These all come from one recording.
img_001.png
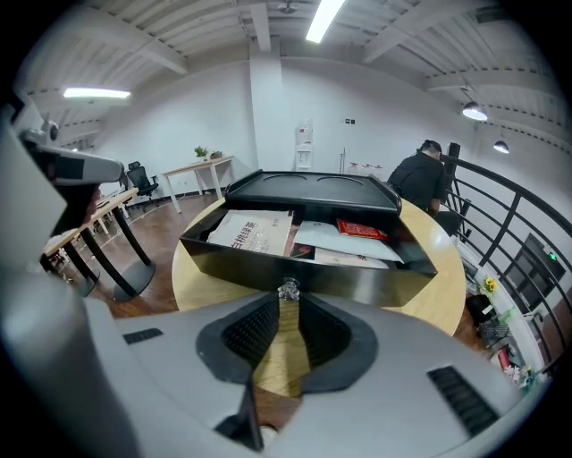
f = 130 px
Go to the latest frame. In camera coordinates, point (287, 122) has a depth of 2.1 meters.
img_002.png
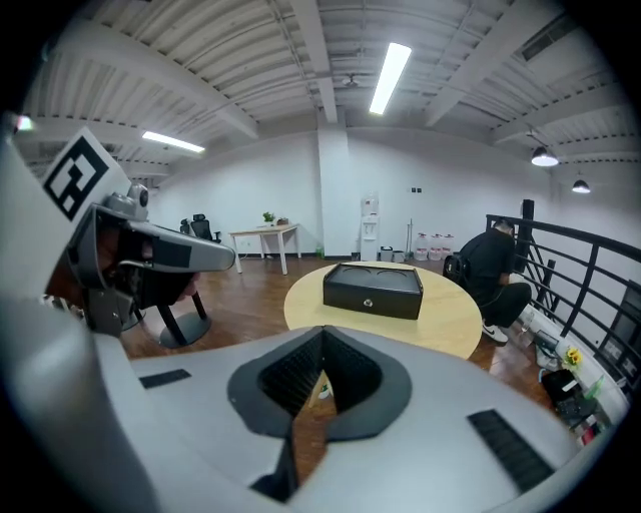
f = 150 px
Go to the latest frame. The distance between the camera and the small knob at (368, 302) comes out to 0.3 meters.
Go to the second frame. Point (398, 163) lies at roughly 2.4 meters from the camera.
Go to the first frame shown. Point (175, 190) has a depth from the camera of 2.7 meters.
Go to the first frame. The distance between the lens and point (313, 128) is 2.2 meters.
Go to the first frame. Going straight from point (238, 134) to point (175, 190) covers 2.1 meters.
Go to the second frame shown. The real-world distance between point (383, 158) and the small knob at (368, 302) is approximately 3.0 meters.
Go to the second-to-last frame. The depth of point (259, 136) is 2.1 meters.
